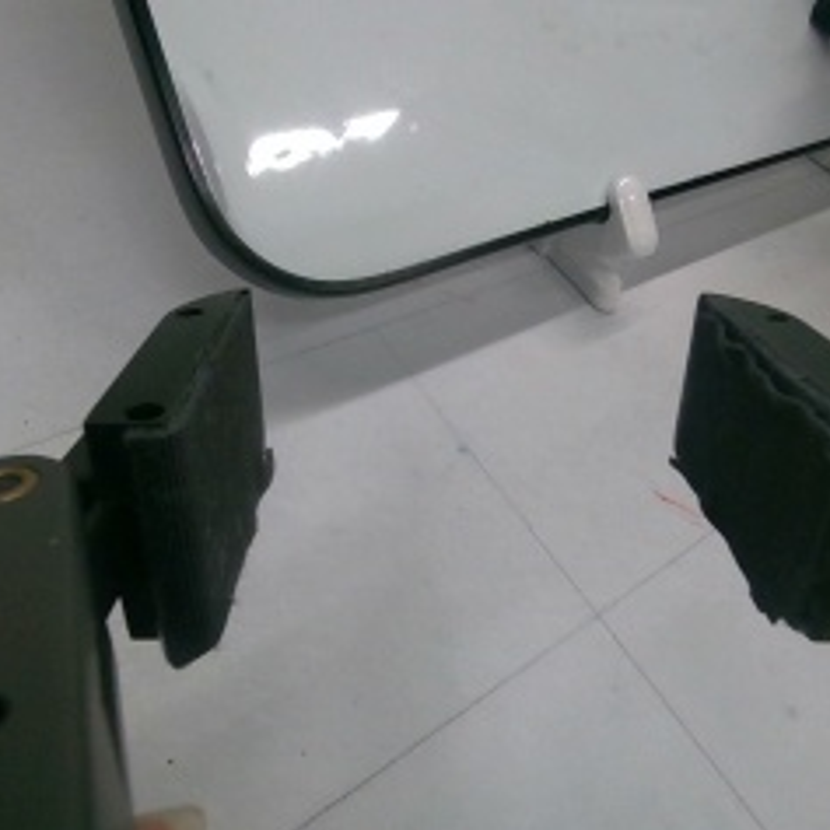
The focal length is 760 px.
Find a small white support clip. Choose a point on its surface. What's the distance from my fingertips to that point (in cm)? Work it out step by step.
Where the fingertips would meet: pixel (461, 387), depth ≈ 10.8 cm
Small white support clip: pixel (590, 253), depth ≈ 22.4 cm
Forward = object depth - fingertip depth = 22.4 - 10.8 = 11.6 cm
Right of the fingertips ≈ 4.3 cm
Down from the fingertips ≈ -4.5 cm
Straight-line distance = sqrt(forward^2 + right^2 + down^2) = sqrt(11.6^2 + 4.3^2 + (-4.5)^2) = 13.2 cm
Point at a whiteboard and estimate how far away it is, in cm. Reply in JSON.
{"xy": [393, 134], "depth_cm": 17.2}
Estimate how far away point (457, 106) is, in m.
0.181
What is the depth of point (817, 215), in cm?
30.1
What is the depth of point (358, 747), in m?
0.140
